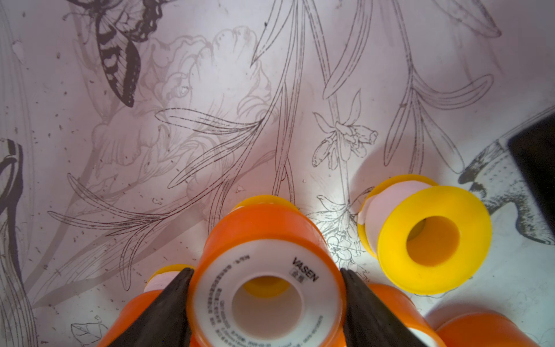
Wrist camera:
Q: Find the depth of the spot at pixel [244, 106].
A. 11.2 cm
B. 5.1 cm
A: A
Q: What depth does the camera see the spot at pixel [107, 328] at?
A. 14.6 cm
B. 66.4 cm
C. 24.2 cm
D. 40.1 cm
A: A
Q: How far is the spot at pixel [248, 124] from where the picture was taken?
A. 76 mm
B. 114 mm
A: B
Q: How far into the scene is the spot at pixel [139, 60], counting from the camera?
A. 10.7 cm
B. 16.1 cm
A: A
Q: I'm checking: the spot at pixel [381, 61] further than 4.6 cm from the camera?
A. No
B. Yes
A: B
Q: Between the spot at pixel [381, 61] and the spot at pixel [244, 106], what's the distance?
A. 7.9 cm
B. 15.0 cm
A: A
